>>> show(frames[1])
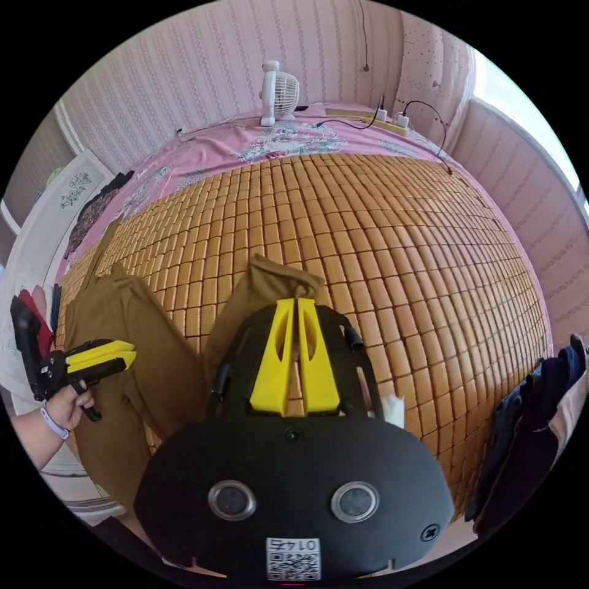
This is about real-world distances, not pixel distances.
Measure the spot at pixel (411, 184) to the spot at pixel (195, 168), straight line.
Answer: About 651 millimeters
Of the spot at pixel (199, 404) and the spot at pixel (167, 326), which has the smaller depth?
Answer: The spot at pixel (199, 404)
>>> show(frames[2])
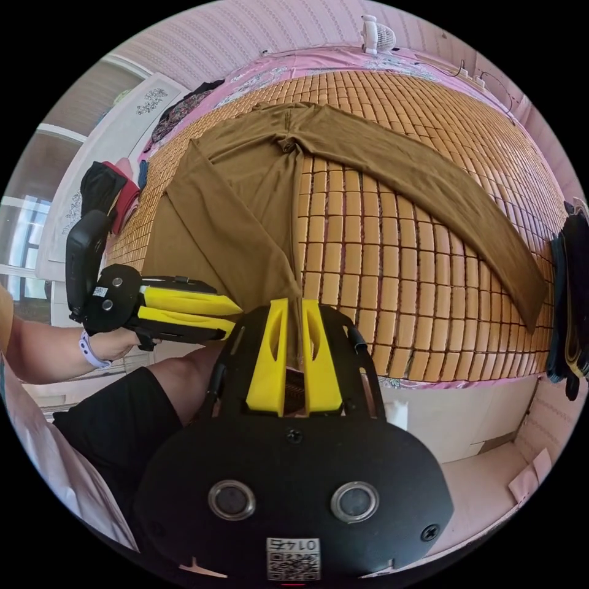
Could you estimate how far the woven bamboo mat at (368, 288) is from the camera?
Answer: About 212 millimeters
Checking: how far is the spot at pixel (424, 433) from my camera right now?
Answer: About 569 millimeters
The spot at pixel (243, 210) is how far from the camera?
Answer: About 284 millimeters
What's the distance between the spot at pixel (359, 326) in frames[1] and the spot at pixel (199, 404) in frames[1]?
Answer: About 225 millimeters
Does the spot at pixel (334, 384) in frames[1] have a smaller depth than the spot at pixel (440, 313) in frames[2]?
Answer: Yep
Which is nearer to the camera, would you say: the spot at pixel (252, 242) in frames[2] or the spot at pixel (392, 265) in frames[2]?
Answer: The spot at pixel (392, 265) in frames[2]
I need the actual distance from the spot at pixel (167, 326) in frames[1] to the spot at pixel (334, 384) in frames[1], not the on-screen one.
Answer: About 266 millimeters
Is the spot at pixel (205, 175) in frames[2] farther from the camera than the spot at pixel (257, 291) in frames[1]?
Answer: Yep
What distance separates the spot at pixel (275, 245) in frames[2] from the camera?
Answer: About 255 millimeters
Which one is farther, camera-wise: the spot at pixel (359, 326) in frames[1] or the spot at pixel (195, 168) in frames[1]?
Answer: The spot at pixel (195, 168) in frames[1]
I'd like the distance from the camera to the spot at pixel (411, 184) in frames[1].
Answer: About 295 millimeters
